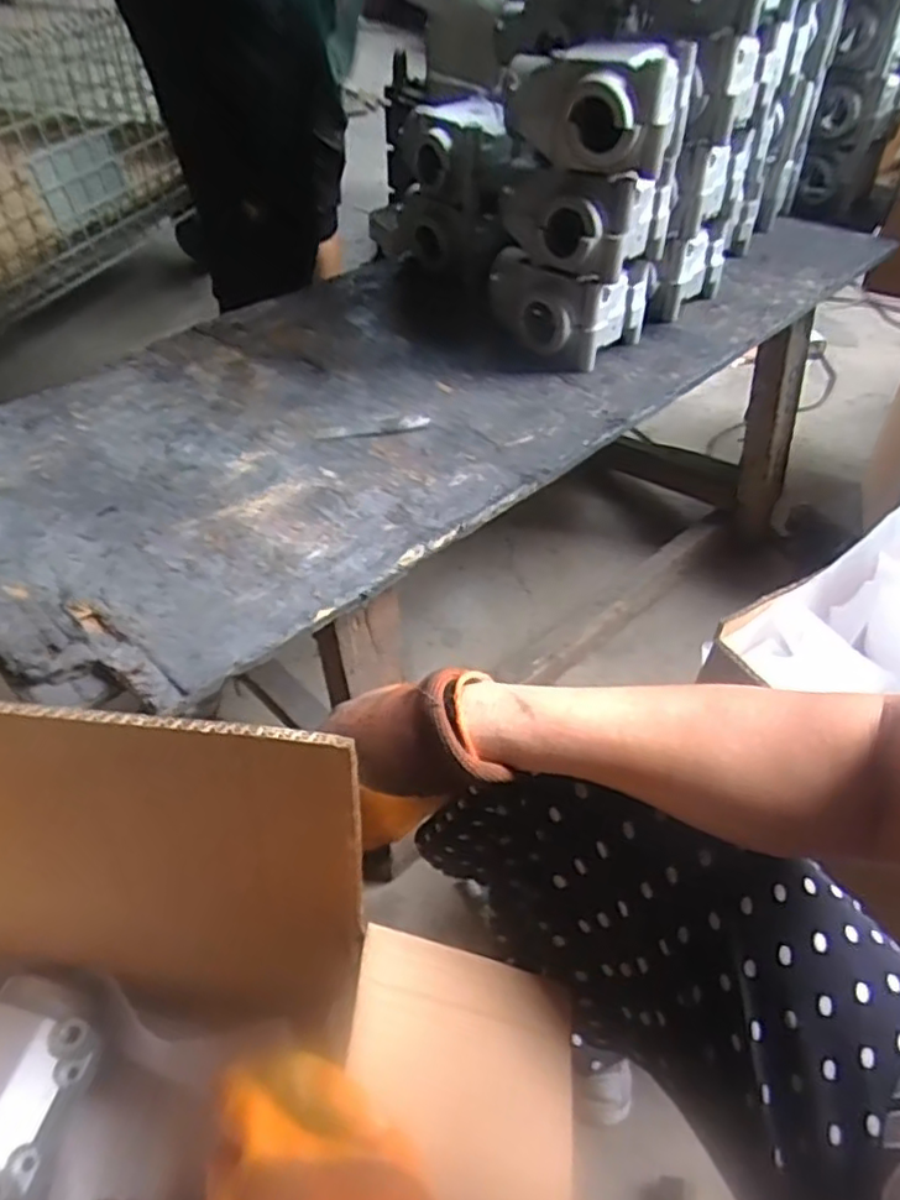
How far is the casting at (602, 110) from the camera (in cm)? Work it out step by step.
Edge pixels: (504, 110), (675, 110)
Real size ≈ 14.3 cm
Size in pixels = 675 − 504 = 171 px
Focal length ≈ 760 px
Distance = focal length × real size ÷ size in pixels = 760 × 14.3 ÷ 171 = 63.6 cm
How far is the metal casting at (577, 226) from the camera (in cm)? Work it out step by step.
Edge pixels: (503, 226), (650, 226)
Real size ≈ 13.5 cm
Size in pixels = 650 − 503 = 147 px
Distance = focal length × real size ÷ size in pixels = 760 × 13.5 ÷ 147 = 69.8 cm
